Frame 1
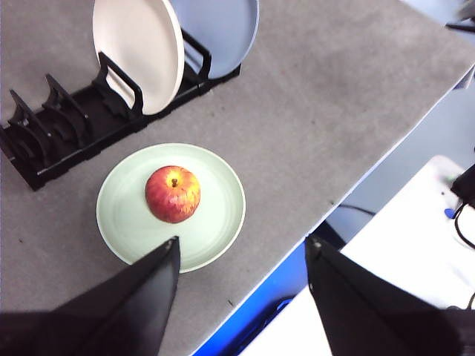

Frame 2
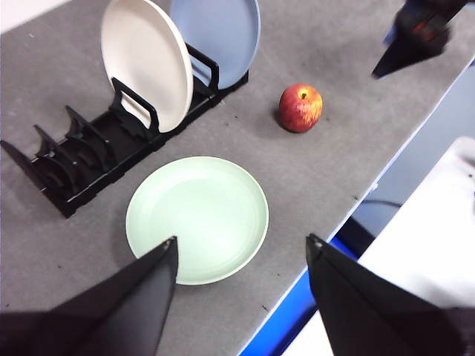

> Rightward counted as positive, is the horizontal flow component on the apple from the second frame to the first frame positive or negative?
negative
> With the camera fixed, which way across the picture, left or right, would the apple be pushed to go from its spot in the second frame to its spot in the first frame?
left
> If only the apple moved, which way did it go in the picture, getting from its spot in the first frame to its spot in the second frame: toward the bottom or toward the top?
toward the top
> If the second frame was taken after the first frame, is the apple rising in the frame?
yes
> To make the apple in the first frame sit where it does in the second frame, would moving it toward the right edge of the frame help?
yes
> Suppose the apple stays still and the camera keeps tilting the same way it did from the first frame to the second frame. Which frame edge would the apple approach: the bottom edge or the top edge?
the top edge
